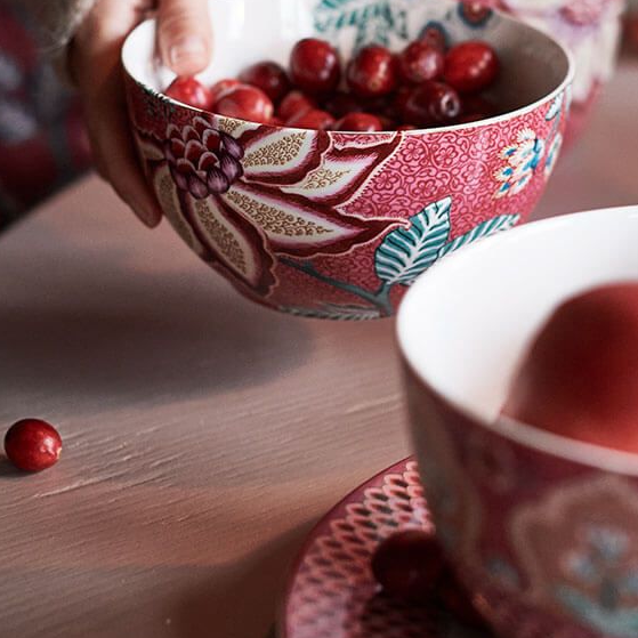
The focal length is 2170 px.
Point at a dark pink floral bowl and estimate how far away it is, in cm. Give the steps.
Location: (341, 178)
Edges: (148, 175), (563, 129)
Span in the image = √((563 - 148)² + (175 - 129)²) = 418 px
Physical span ≈ 13.2 cm
Depth = focal length · physical span / span in the image = 2170 · 13.2 / 418 = 68.5 cm
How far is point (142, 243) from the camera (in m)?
0.825
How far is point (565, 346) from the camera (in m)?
0.521
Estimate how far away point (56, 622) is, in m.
0.594
